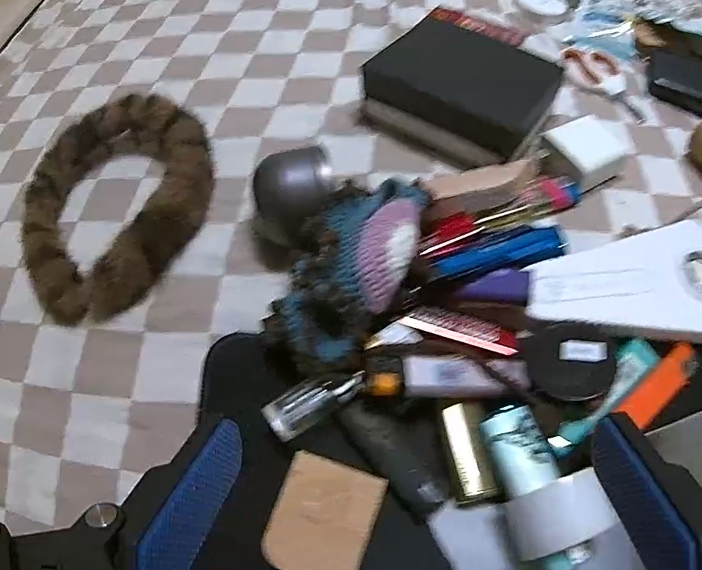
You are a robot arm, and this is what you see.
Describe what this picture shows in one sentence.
A gripper reaches toward a jumble of small items, including pens, tubes and a crocheted piece, on a checkered cloth beside a fuzzy brown ring.

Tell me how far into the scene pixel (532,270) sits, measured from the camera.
Roughly 21.5 cm.

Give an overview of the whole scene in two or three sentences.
A checkered beige and white cloth is covered with a cluttered pile of small items, such as tubes, pens and a blue and pink crocheted piece. A fuzzy brown ring lies apart on the left, while a dark box and a pair of scissors sit toward the back. The two blue pads of a gripper show at the bottom corners.

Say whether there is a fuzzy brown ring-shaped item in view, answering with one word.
Yes

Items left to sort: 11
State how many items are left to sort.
11 items

